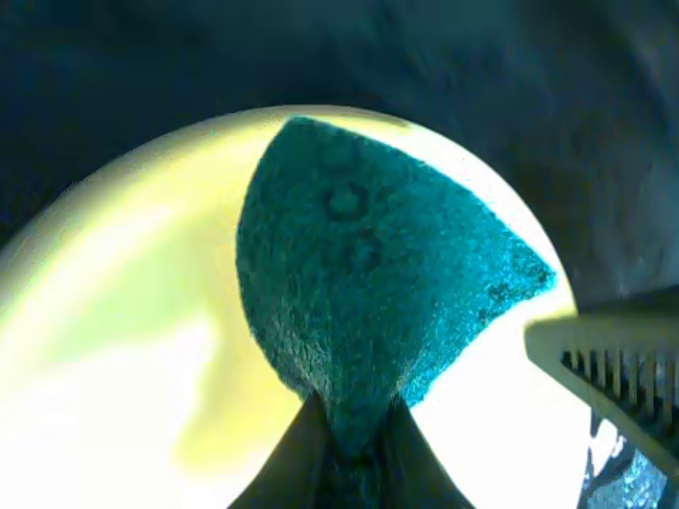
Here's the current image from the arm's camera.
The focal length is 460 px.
1. Which lies at a shorter distance from the camera: the surface at (577, 176) or the surface at (137, 143)?
The surface at (137, 143)
2. is the surface at (371, 417) more distant from the lens than the surface at (451, 102)
Return a boolean.
False
3. the depth at the surface at (251, 137)?
Roughly 0.128 m
4. How far off is the surface at (174, 168) from whoever took this picture?
Roughly 0.123 m
5. Looking at this photo, what's the depth of the surface at (19, 208)?
Roughly 0.110 m
6. How far are the surface at (371, 417) and the surface at (19, 208) from each other?
Roughly 0.095 m
